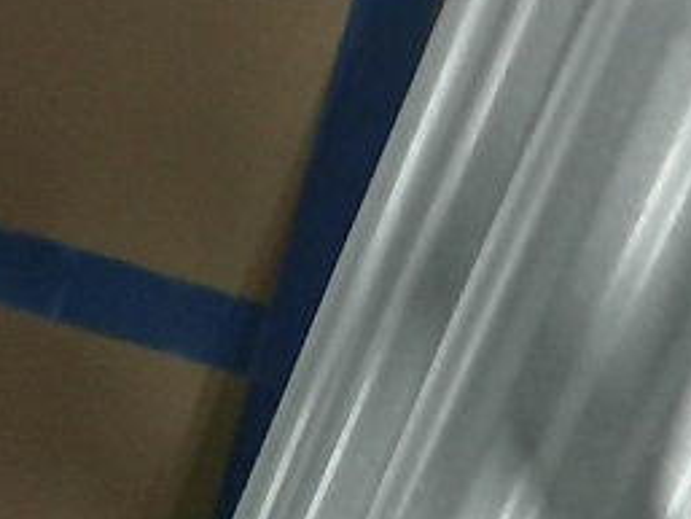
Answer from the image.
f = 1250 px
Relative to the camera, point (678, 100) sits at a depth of 15.3 cm.
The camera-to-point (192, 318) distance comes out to 16.3 cm.
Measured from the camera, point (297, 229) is 16.0 cm away.
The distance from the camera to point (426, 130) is 14.5 cm.
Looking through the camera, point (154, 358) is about 16.4 cm away.
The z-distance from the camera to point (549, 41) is 15.2 cm.
